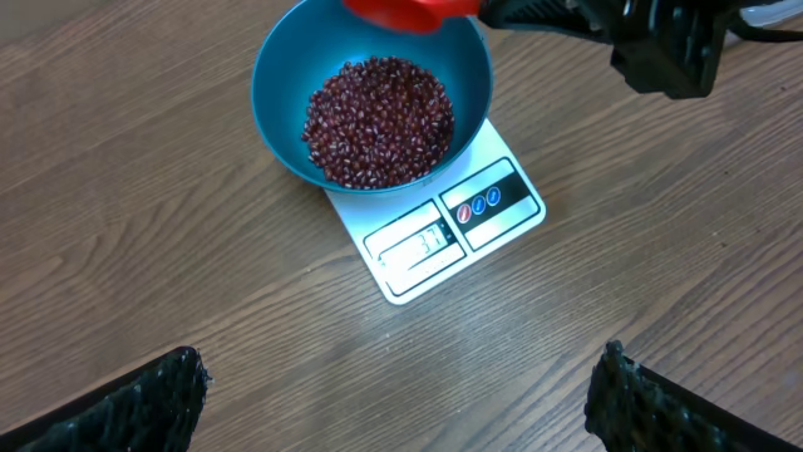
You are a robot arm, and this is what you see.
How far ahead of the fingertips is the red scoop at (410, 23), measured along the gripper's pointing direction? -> 21.4 cm along the approach axis.
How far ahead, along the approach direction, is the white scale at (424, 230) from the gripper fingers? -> It's 23.0 cm.
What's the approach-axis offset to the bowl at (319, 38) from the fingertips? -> Looks like 28.7 cm.
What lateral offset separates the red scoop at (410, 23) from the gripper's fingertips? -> 0.5 cm right, approximately.
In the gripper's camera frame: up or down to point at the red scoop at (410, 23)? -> In the picture, up.
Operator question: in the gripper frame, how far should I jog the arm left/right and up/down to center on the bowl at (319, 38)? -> The in-plane displacement from the gripper axis to the bowl at (319, 38) amounts to 6.7 cm left and 6.5 cm up.
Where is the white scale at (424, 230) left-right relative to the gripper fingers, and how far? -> 1.8 cm right to line up with the white scale at (424, 230).
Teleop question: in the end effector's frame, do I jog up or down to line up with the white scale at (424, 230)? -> In gripper coordinates, pointing straight at the white scale at (424, 230) requires the gripper to move down.
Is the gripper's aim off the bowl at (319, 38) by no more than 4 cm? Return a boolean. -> false
